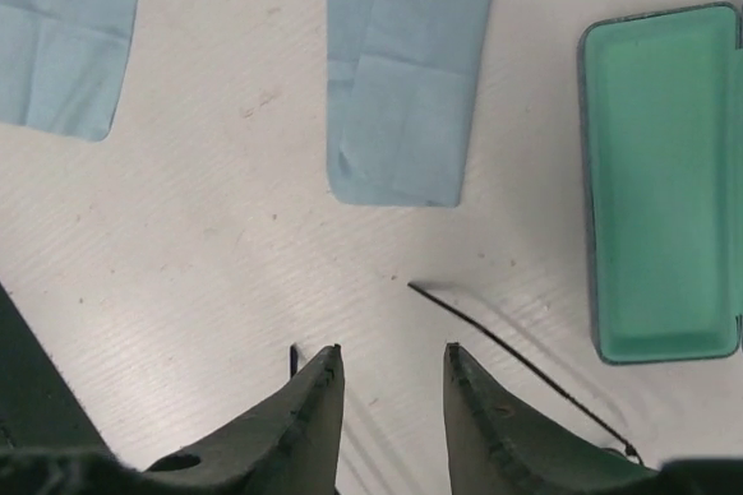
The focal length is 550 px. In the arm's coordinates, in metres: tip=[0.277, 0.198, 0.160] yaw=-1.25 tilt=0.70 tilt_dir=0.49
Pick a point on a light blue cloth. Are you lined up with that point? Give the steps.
Light blue cloth: at (14, 55)
Going straight down, the gripper lands at: (434, 273)
Offset right in the picture ≈ -0.231 m
Offset up in the picture ≈ 0.117 m
Picture right, in the arm's axes = (cos(yaw), sin(yaw)) = (cos(-1.25), sin(-1.25)) = (0.315, -0.949)
Picture up, in the arm's axes = (-sin(yaw), cos(yaw)) = (0.949, 0.315)
Move = offset right × picture right + offset up × picture up = -0.231 × (0.315, -0.949) + 0.117 × (0.949, 0.315) = (0.038, 0.256) m
Goal = tip + move = (0.277, 0.198) + (0.038, 0.256) = (0.315, 0.454) m
Length of the move = √(0.038² + 0.256²) = 0.259 m
Lined up (within 0.02 m)? 0.259 ≥ 0.02, so no
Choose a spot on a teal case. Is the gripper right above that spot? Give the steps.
Teal case: at (735, 97)
Going straight down, the gripper lands at: (434, 273)
Offset right in the picture ≈ 0.135 m
Offset up in the picture ≈ 0.085 m
Picture right, in the arm's axes = (cos(yaw), sin(yaw)) = (cos(-1.25), sin(-1.25)) = (0.315, -0.949)
Picture up, in the arm's axes = (-sin(yaw), cos(yaw)) = (0.949, 0.315)
Move = offset right × picture right + offset up × picture up = 0.135 × (0.315, -0.949) + 0.085 × (0.949, 0.315) = (0.123, -0.101) m
Goal = tip + move = (0.277, 0.198) + (0.123, -0.101) = (0.400, 0.097) m
Length of the move = √(0.123² + (-0.101)²) = 0.159 m
Lined up (within 0.02 m)? 0.159 ≥ 0.02, so no
